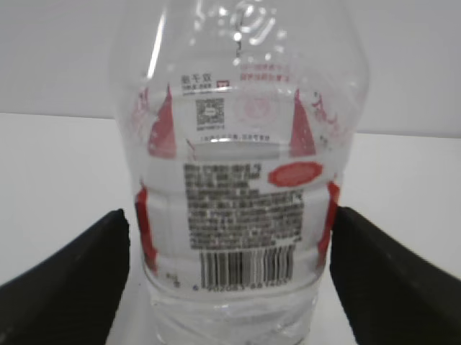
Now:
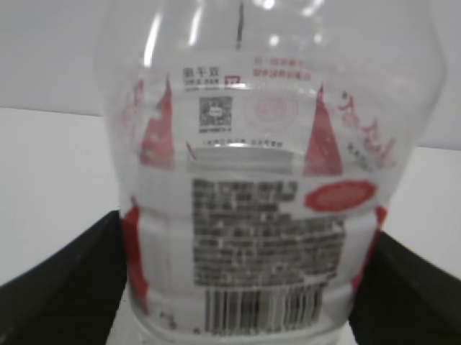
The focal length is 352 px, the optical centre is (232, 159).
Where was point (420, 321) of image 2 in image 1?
on the gripper
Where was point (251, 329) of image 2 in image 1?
[238, 285]
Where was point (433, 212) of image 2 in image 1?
[426, 198]
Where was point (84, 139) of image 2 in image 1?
[99, 141]
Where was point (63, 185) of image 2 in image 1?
[81, 184]
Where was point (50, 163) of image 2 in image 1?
[69, 164]
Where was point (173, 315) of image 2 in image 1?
[176, 275]
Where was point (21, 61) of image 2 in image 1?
[38, 71]
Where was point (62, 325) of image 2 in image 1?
on the gripper
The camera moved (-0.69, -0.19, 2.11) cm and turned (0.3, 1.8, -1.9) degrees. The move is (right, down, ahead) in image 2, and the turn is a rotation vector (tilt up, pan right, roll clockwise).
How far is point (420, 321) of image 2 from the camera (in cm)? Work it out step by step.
In image 1: it moves with the camera, so can't triangulate
Estimated depth ≈ 7.0 cm
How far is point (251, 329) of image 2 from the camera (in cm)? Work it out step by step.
In image 1: (238, 285)
Lens distortion: small
Without the rotation = (238, 285) rotated by (-0.3, -1.8, 1.9) degrees = (223, 287)
Parallax in y = 287 - 329 = -42 px
Pixels from centre = 287 - 159 = 128 px
Depth = (focal length · move down - pixels from centre · move ahead) / parallax = (352 · (-0.19) - 128 · 2.11) / (-42) = (-66.88 - 270.08) / (-42) = -336.96 / (-42) = 8.0 cm
